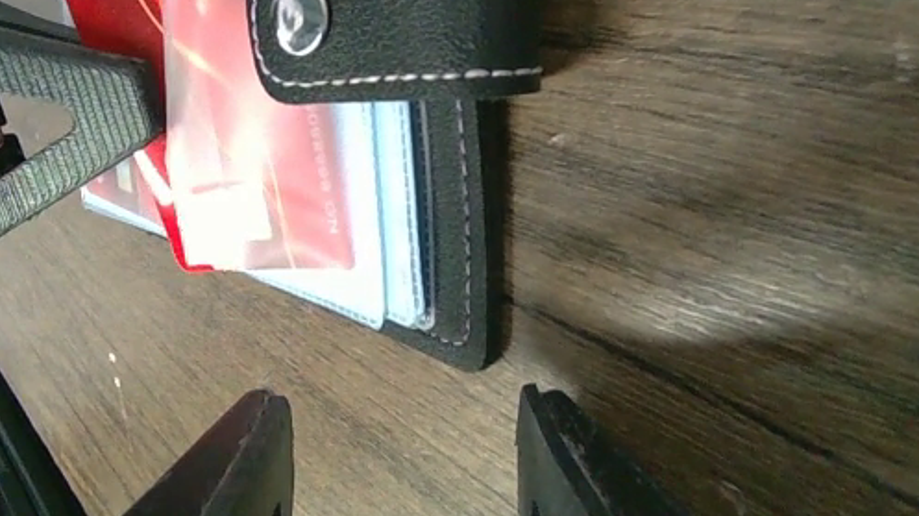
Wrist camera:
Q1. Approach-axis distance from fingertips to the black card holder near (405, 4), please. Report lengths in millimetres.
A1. 10

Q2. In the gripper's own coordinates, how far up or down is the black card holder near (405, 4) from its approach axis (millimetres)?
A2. up: 54

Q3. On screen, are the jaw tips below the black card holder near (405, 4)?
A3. yes

